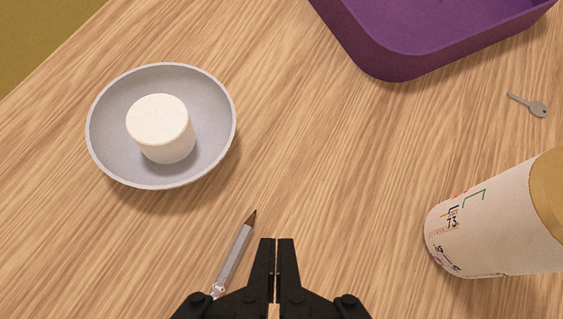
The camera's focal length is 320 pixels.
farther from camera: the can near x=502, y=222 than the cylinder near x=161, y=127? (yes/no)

no

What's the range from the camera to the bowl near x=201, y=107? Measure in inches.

11.7 in

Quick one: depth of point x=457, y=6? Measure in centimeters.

39.2 cm

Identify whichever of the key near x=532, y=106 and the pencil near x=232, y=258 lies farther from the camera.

the key

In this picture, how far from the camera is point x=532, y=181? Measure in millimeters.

170 mm

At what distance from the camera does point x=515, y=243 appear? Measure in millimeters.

183 mm

